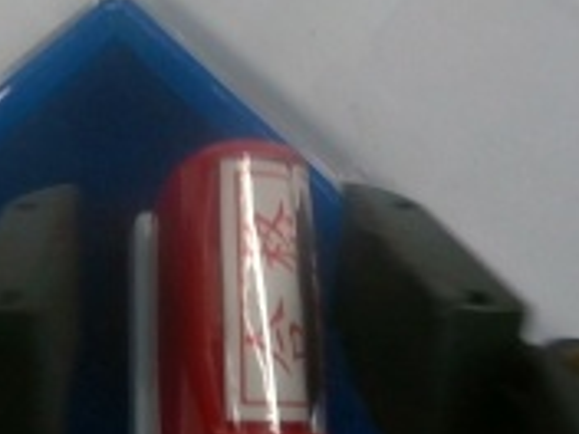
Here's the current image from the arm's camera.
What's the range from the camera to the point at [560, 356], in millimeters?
Looks like 76 millimeters.

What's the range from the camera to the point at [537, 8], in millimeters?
Looks like 205 millimeters.

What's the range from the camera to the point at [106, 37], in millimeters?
Looks like 150 millimeters.

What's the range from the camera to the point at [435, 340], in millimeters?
Looks like 78 millimeters.

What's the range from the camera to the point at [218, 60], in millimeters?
Looks like 173 millimeters.

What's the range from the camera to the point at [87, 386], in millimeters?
Looks like 129 millimeters.

